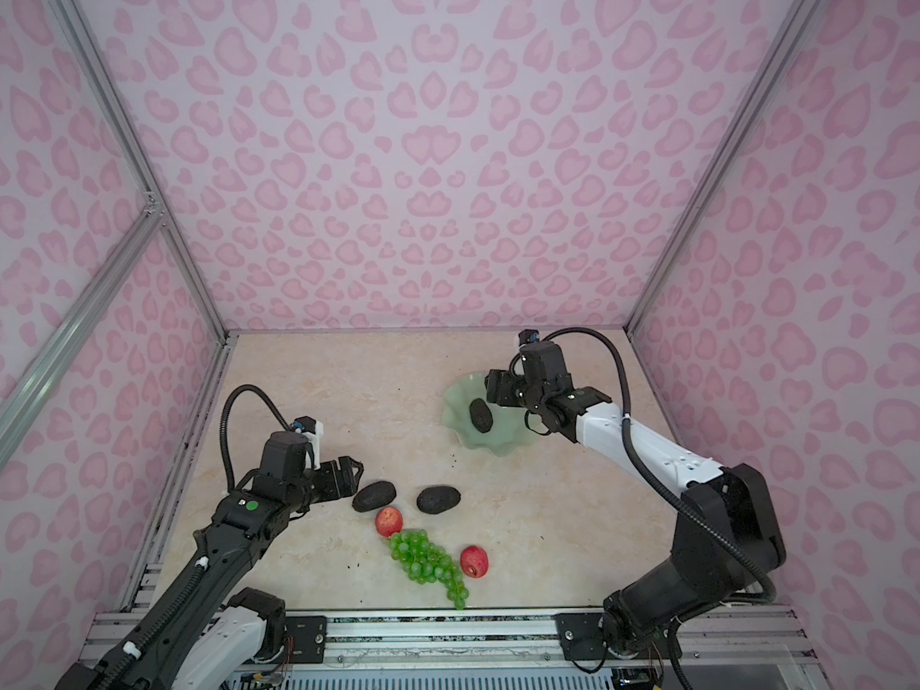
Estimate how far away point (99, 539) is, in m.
0.802
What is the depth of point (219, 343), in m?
1.270
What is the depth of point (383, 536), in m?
0.841
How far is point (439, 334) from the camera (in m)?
1.228
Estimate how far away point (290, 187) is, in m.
0.955
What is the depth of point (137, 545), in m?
0.903
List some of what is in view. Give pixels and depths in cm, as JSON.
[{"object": "green grape bunch", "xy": [425, 562], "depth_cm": 79.4}]
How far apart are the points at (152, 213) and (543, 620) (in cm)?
112.2
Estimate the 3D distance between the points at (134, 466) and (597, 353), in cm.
116.7
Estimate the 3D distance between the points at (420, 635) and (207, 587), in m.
0.437
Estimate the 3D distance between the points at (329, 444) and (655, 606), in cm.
67.9
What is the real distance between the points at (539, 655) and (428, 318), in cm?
82.9
